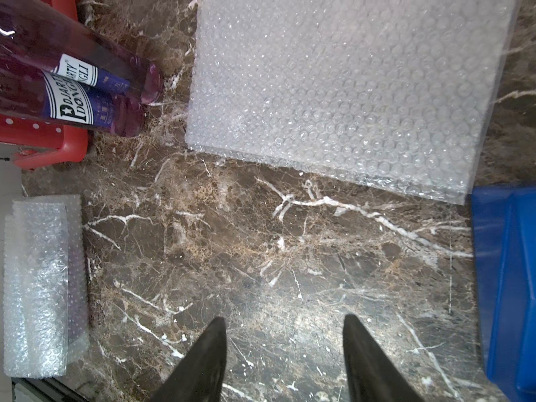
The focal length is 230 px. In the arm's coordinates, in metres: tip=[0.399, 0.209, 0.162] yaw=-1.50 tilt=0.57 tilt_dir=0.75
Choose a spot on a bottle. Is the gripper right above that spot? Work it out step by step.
Bottle: at (24, 27)
Spot straight below the gripper: (338, 247)
Offset right in the image ≈ -0.245 m
Offset up in the image ≈ 0.184 m
Image right, in the arm's axes = (cos(yaw), sin(yaw)) = (cos(-1.50), sin(-1.50)) = (0.071, -0.997)
Image up, in the arm's axes = (-sin(yaw), cos(yaw)) = (0.997, 0.071)
Move = offset right × image right + offset up × image up = -0.245 × (0.071, -0.997) + 0.184 × (0.997, 0.071) = (0.166, 0.257) m
New position = tip + move = (0.399, 0.209) + (0.166, 0.257) = (0.565, 0.466) m
Distance to move = √(0.166² + 0.257²) = 0.306 m
Lined up (within 0.02 m)? 0.306 ≥ 0.02, so no
